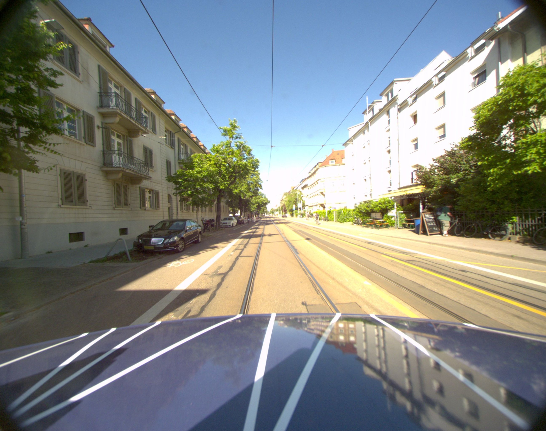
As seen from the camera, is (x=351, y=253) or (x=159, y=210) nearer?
(x=351, y=253)

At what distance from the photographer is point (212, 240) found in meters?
13.3

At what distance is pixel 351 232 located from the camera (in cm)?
1635

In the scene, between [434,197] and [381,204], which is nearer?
[434,197]

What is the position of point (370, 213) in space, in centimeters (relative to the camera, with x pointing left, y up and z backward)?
(-972, 46, -1935)

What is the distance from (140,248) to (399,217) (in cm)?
1752

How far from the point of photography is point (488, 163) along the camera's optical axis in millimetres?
7585

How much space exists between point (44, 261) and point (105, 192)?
16.4ft

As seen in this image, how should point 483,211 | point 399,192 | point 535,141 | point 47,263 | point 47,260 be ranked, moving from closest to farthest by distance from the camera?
point 535,141 → point 47,263 → point 47,260 → point 483,211 → point 399,192

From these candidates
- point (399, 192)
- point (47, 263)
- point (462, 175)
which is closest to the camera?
point (47, 263)

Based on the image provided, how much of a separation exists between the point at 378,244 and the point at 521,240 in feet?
17.7

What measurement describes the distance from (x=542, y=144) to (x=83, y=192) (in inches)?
725

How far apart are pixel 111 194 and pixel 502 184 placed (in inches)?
752

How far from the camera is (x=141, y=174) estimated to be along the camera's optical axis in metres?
14.5

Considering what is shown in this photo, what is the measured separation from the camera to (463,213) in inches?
409

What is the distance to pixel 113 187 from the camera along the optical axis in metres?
11.7

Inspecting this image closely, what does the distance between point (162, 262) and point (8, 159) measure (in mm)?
5097

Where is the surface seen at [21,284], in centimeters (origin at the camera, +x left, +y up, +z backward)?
(669, -176, -508)

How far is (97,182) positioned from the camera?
10716mm

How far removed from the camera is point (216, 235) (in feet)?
53.7

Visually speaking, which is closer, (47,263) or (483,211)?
(47,263)

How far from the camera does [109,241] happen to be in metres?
11.3

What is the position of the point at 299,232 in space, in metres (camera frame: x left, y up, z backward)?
(-2.17, -1.27, -16.53)
